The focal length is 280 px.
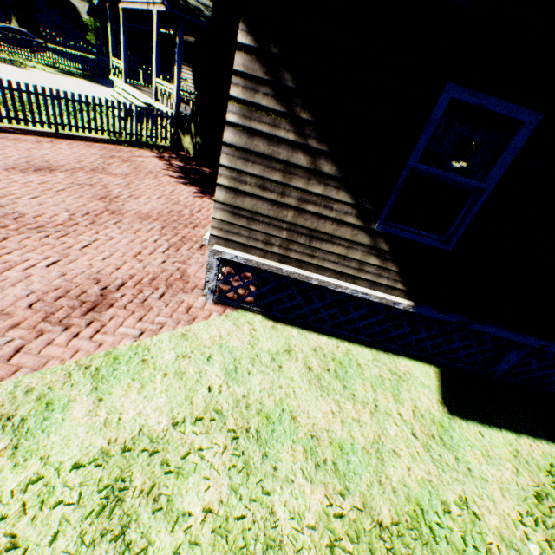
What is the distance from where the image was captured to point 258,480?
264 cm

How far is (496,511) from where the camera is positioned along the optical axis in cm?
303

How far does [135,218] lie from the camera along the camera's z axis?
6.09 m

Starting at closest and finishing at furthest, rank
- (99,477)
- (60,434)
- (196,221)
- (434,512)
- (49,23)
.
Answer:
1. (99,477)
2. (60,434)
3. (434,512)
4. (196,221)
5. (49,23)

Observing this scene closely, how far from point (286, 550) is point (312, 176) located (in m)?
3.64

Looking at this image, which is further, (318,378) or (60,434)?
(318,378)

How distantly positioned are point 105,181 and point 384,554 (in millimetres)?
8773

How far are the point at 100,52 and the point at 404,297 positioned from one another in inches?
1776

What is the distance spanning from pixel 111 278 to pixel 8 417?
87.6 inches

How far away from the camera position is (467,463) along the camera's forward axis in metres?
3.41

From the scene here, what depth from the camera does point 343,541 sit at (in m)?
2.47

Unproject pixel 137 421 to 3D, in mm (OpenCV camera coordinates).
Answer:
(-1421, 1457, 2816)

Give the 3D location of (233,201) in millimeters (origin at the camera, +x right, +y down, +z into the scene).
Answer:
(-565, -979, 3582)

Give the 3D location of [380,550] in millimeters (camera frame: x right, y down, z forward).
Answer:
(916, 2430, 2473)

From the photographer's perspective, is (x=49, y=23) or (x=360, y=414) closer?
(x=360, y=414)

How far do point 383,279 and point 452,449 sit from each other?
230cm

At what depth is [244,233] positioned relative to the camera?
380cm

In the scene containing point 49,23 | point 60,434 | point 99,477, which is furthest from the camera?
point 49,23

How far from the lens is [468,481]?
10.6ft

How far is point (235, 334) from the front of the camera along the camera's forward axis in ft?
13.6

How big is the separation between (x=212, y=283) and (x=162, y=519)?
2.78 metres

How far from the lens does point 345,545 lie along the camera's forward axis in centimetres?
245

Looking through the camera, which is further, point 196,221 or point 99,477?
point 196,221
